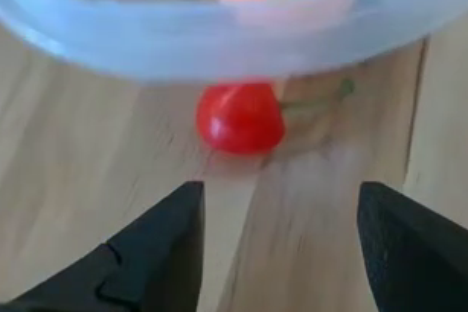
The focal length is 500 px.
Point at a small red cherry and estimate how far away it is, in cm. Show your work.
Pixel: (241, 117)
Endpoints: (273, 89), (275, 146)
Size in pixels = sqrt((275 - 273)^2 + (146 - 89)^2) = 57 px
True size: about 1.7 cm
Distance from the camera = focal length * true size / size in pixels = 500 * 1.7 / 57 = 14.9 cm
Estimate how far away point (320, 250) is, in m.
0.146
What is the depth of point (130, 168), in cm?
15.7
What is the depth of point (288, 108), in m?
0.162
